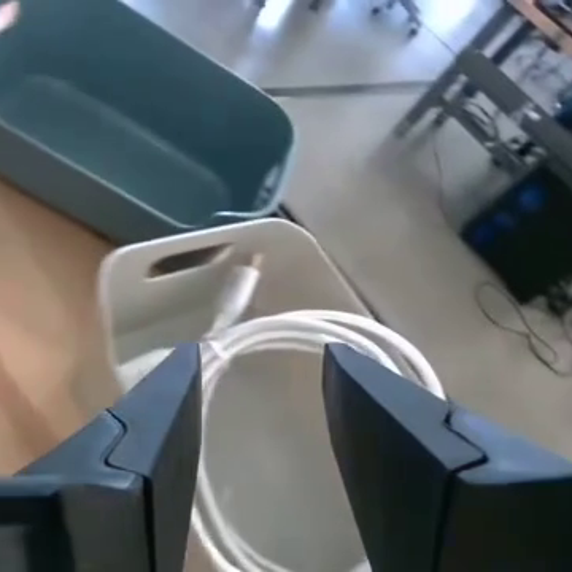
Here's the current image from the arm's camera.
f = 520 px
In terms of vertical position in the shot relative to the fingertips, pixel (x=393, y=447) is further down.
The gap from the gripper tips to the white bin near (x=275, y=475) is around 0.197 m.
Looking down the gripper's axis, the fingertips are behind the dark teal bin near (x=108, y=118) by 0.323 m.
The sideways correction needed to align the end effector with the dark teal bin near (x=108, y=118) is 0.102 m left.
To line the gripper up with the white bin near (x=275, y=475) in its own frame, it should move 0.017 m right and 0.144 m down.
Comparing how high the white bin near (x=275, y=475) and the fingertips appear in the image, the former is lower.
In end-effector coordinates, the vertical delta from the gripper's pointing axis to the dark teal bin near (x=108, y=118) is 0.034 m up.
